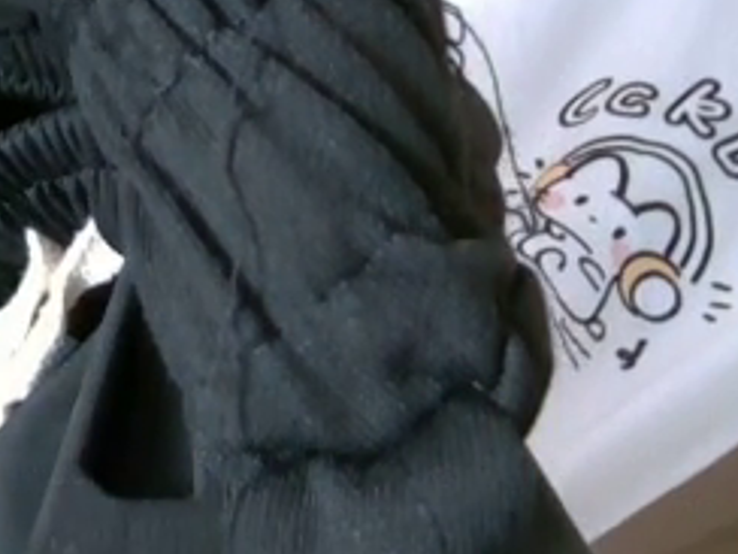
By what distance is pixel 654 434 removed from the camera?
0.77 meters

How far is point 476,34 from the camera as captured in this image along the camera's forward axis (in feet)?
2.11

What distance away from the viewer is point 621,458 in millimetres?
810

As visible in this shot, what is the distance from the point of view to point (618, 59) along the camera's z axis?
2.231ft

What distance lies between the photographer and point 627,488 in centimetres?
82.3

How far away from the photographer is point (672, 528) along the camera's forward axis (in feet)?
3.46
